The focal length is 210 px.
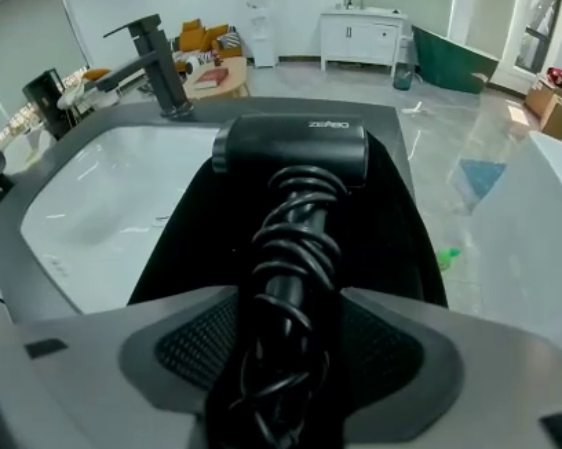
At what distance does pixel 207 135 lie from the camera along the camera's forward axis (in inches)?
12.07

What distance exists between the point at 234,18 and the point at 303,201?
383.2cm

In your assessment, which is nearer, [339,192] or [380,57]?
[339,192]

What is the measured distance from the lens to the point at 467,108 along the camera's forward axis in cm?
158.4

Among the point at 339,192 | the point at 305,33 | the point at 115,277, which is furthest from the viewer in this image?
the point at 305,33

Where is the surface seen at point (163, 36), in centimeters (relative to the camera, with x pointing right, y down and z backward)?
(-20.4, -30.7, -23.4)

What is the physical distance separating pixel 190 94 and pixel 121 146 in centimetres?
108.1

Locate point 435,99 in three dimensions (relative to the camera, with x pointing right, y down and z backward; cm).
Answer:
(172.3, -130.2, -168.8)

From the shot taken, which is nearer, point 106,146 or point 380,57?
point 106,146

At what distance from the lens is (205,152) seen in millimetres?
315

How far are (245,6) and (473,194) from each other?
144.26 inches

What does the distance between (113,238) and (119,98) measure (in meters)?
4.002

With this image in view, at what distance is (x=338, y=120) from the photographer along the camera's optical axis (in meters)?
0.135

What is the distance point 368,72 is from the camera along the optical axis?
2.189 m

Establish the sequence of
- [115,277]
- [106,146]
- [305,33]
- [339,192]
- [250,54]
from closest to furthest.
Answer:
1. [339,192]
2. [115,277]
3. [106,146]
4. [305,33]
5. [250,54]

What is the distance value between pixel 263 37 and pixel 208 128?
3.115 m

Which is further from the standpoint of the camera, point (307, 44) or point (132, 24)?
point (307, 44)

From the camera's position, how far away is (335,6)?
182.7 centimetres

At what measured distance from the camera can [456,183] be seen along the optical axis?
1.096m

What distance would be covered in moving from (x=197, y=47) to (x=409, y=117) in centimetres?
334.5

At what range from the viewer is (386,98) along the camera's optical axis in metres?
1.756

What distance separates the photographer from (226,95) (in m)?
1.165

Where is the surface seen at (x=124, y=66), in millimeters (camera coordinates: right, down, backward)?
(-233, -219, -206)
